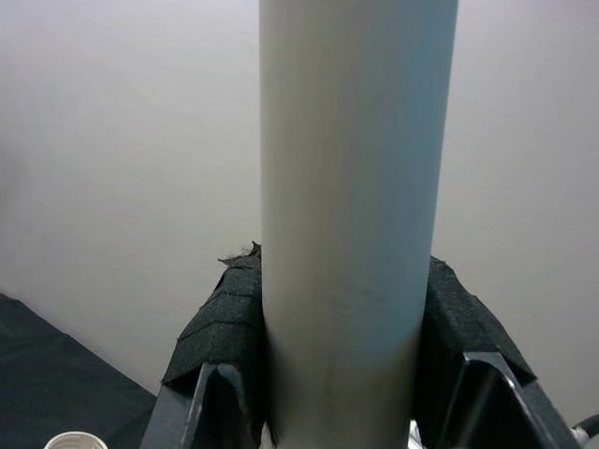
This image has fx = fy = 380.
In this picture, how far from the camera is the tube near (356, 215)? 2.3 inches
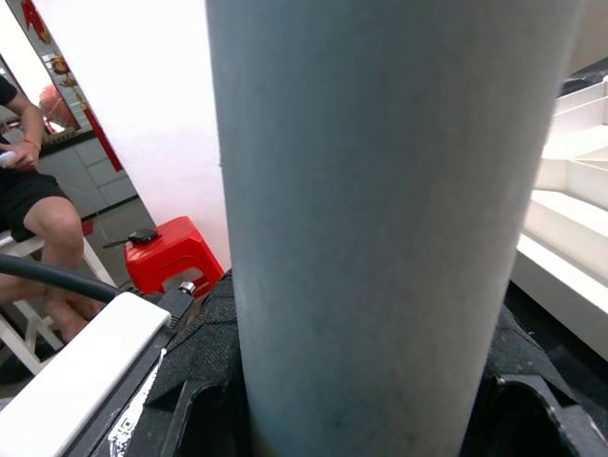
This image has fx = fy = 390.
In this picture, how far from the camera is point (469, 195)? 1.9 inches
